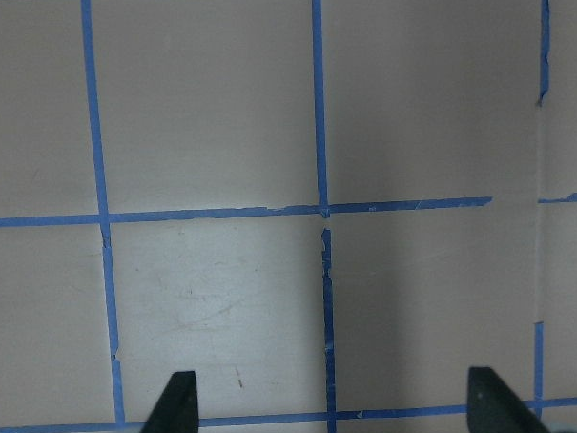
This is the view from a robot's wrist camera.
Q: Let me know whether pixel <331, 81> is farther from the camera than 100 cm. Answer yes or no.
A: no
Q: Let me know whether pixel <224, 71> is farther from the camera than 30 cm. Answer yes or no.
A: yes
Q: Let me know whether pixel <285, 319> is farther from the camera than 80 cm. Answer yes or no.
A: no
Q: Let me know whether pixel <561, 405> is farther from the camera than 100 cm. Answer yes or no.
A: no
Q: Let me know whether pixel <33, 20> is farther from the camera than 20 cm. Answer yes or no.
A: yes
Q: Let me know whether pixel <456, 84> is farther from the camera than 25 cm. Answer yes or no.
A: yes
